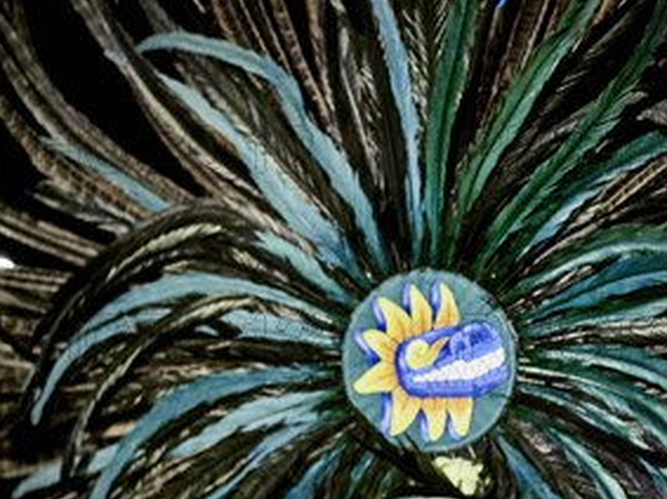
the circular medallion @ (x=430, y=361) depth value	1.25 meters
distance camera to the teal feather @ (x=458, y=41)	1.20 meters
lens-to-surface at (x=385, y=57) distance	1.24 meters
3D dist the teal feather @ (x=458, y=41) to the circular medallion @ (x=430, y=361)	0.28 meters
